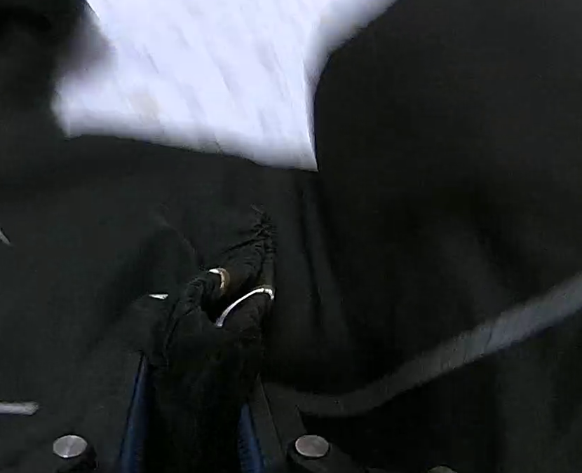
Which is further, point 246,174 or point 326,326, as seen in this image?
point 246,174

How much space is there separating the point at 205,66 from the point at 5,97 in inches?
5.91

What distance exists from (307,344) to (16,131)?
0.675 feet

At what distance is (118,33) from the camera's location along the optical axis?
331 mm

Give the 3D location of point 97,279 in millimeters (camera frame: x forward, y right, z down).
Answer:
(179, -86, 19)

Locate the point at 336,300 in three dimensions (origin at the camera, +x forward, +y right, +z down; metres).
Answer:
(0.166, 0.018, 0.024)

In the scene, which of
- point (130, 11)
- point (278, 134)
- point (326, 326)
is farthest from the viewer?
point (130, 11)

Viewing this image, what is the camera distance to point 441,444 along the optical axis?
0.123 m

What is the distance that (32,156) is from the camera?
209 mm

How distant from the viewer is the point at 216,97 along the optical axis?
11.44 inches

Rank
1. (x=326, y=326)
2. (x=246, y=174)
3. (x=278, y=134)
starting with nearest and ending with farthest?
(x=326, y=326) → (x=246, y=174) → (x=278, y=134)

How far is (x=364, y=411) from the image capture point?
0.458 ft

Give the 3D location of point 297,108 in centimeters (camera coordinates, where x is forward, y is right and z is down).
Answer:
(29.0, 0.7, -8.7)

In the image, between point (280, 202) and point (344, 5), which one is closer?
point (280, 202)

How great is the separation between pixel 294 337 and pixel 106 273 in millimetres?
89

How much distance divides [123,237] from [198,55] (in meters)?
0.192

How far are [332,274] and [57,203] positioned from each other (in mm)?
145

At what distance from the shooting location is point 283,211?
7.47 inches

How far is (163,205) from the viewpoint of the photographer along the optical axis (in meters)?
0.201

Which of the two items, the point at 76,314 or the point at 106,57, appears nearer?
the point at 76,314

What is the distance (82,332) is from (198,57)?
0.239 m

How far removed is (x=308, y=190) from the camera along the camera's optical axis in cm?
19.6

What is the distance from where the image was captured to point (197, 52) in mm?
320
